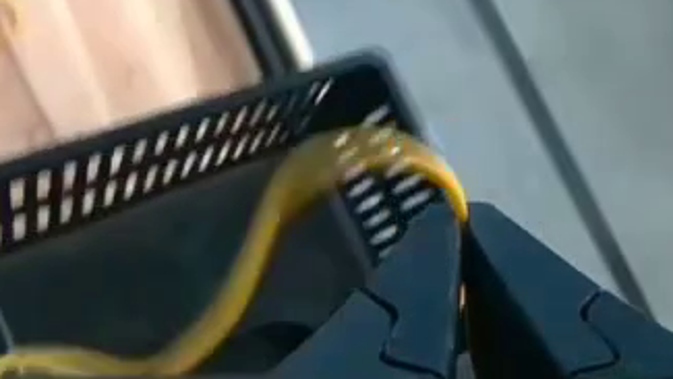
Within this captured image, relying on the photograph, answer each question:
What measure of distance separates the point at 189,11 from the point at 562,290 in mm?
406

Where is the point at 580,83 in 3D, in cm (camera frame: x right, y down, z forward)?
(71.4, -30.7, 189.8)

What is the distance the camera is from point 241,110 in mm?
233

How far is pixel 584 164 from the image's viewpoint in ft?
5.936

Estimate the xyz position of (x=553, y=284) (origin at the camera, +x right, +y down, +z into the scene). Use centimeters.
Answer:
(2.5, 1.1, 7.6)

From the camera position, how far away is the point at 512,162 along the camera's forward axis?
169.8 centimetres

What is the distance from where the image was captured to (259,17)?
45.1cm

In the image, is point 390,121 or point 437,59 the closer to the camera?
point 390,121

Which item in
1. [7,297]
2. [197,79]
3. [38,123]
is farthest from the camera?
[197,79]

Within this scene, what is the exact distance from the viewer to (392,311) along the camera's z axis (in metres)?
0.072

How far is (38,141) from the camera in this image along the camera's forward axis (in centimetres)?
38.1

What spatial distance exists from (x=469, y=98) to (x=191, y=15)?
4.375ft

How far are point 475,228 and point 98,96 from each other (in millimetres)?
349

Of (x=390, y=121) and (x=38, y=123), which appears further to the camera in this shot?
(x=38, y=123)

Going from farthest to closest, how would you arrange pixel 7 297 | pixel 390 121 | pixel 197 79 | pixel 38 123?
1. pixel 197 79
2. pixel 38 123
3. pixel 390 121
4. pixel 7 297

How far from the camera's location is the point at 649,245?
182.4 centimetres

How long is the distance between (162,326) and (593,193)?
1.720 m

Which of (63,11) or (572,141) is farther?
(572,141)

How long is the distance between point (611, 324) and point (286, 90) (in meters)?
0.181

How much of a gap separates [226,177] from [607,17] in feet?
6.800

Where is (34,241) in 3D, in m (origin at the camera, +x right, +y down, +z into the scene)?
(-0.098, 0.016, 0.234)

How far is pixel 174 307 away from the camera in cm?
24.7

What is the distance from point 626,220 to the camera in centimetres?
181.4
